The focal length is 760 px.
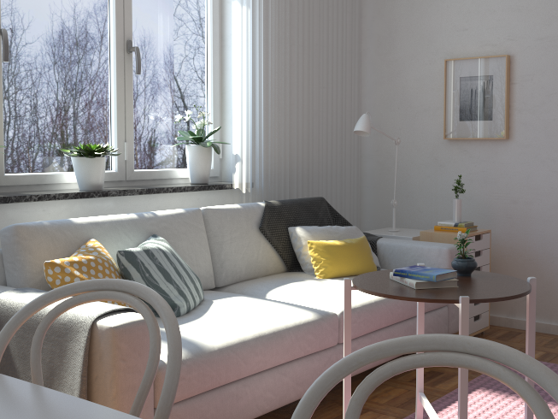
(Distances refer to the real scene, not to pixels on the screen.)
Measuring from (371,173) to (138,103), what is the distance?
75.4 inches

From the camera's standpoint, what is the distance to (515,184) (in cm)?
472

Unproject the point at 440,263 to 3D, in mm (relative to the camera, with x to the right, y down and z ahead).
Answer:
(890, 299, 4157)

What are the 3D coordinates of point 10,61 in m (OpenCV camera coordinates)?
(-1.25, -0.69, 3.57)

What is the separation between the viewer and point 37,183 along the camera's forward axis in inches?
144

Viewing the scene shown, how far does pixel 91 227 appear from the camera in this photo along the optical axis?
3.25m

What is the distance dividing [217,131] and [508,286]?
2447 millimetres

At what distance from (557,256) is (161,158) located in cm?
245

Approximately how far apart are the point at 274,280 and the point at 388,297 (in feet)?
4.97

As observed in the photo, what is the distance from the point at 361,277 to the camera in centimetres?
275

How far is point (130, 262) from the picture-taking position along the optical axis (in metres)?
3.04

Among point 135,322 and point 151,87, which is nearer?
point 135,322

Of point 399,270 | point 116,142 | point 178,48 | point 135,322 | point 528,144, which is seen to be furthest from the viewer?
point 528,144

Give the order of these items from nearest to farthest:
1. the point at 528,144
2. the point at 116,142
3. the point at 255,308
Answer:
1. the point at 255,308
2. the point at 116,142
3. the point at 528,144

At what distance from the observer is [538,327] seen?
4.67 m

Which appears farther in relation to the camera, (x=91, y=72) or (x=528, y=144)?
(x=528, y=144)

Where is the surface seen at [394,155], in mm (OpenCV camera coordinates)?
(807, -379, 5265)

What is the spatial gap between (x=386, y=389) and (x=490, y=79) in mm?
2188

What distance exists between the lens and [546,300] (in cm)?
465

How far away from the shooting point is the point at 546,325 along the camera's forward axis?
4641 mm

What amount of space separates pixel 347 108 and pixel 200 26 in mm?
1209

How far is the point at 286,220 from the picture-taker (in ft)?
13.8
